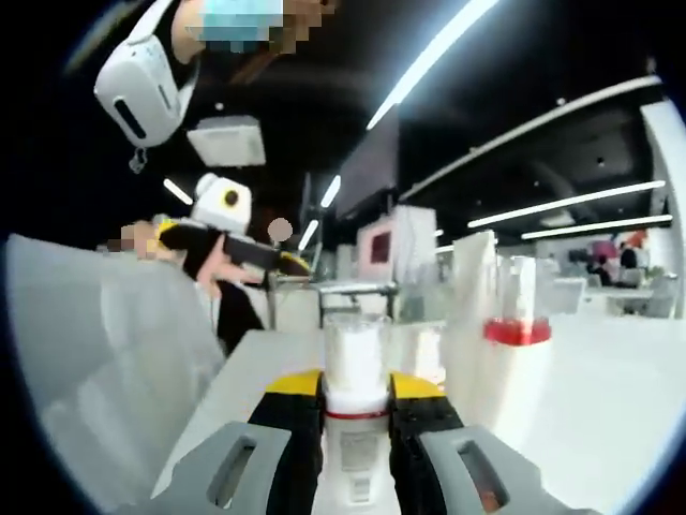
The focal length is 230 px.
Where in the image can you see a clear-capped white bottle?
(355, 429)

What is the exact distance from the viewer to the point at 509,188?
3.41 metres

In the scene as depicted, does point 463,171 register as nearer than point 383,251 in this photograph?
No

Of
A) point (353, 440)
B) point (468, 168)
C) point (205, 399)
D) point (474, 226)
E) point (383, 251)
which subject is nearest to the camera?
point (353, 440)

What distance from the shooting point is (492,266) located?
0.13 m

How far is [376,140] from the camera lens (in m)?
0.82

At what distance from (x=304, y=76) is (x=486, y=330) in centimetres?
261.3

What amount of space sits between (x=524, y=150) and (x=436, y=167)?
62.57 inches

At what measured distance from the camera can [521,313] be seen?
103 millimetres

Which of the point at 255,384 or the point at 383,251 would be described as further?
the point at 383,251

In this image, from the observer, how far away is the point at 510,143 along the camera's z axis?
225.9 cm

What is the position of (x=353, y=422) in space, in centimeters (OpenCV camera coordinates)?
(-0.2, 6.5, 8.1)

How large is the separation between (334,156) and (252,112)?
1.51 metres

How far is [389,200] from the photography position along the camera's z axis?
0.78 m

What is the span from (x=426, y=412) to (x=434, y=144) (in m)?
3.55

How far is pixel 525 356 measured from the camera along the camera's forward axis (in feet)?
0.30

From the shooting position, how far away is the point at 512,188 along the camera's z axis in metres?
3.37

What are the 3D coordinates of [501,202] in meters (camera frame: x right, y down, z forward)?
(3.051, -1.421, 4.003)
